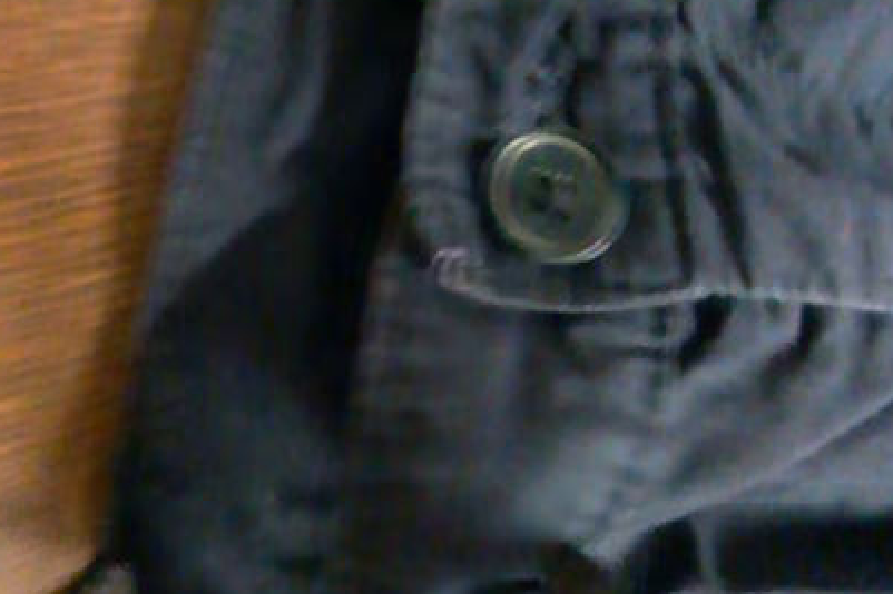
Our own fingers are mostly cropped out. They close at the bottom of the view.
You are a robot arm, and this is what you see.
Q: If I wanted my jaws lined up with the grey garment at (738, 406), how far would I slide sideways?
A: 75 millimeters right.
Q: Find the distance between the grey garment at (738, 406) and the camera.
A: 137 millimeters.
